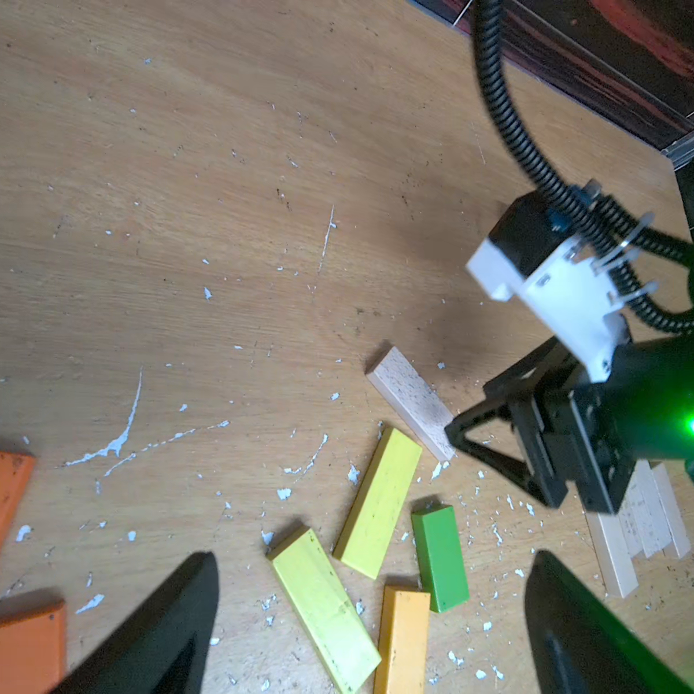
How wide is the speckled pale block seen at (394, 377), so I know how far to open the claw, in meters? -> around 0.033m
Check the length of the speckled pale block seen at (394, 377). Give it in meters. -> around 0.081m
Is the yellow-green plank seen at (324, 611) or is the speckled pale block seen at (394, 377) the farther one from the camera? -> the speckled pale block
